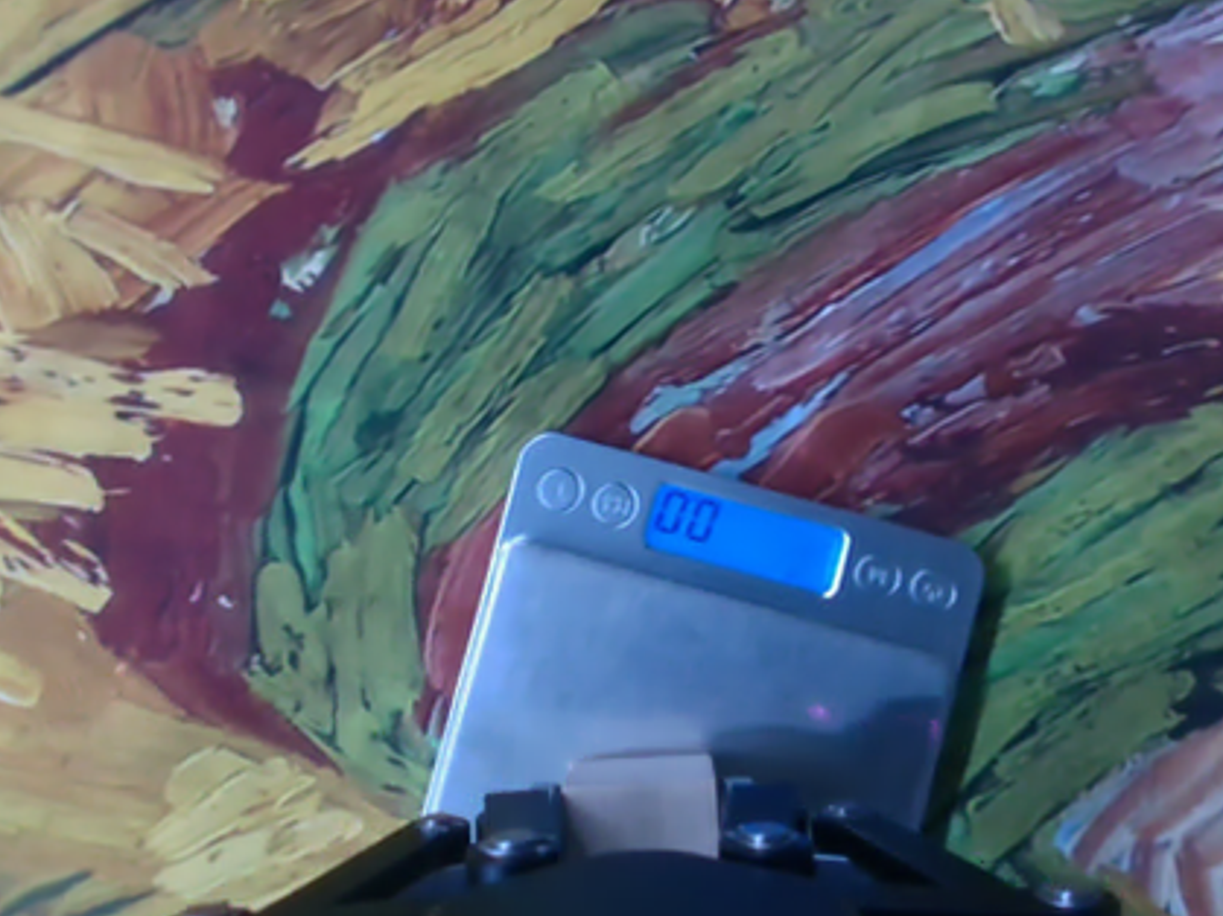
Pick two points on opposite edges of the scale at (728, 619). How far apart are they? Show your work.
Physical span ≈ 10.4 cm
Edges: (478, 618), (942, 736)
Span in pixels = √((942 − 478)² + (736 − 618)²) = 479 px
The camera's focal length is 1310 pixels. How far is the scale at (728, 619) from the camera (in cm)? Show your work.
Depth = focal length × physical span ÷ span in pixels = 1310 × 10.4 ÷ 479 = 28.4 cm
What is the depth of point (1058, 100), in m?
0.30
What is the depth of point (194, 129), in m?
0.30
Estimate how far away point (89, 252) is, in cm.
30.0
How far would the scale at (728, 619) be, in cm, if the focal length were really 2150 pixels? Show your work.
Depth = focal length × physical span ÷ span in pixels = 2150 × 10.4 ÷ 479 = 46.7 cm
